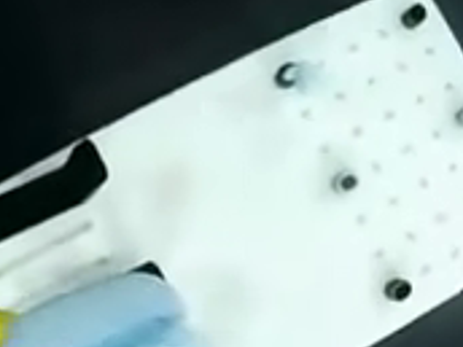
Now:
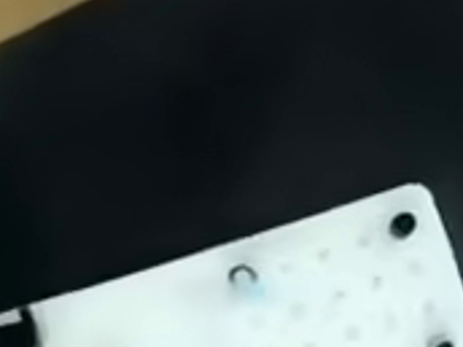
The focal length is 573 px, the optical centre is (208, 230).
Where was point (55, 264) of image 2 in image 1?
[75, 105]
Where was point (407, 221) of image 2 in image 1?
[419, 11]
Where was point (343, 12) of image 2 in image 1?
out of view
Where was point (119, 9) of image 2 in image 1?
out of view
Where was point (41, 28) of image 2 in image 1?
out of view
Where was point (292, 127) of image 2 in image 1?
out of view
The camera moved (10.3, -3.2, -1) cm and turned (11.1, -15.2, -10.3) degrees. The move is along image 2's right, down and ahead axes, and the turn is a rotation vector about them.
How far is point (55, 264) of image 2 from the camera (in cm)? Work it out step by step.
Match in image 1: (75, 105)
Lens distortion: too large to triangulate
Depth by eye ≈ 30.7 cm
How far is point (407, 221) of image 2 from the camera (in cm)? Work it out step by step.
Match in image 1: (419, 11)
Lens distortion: too large to triangulate
Depth by eye ≈ 26.0 cm
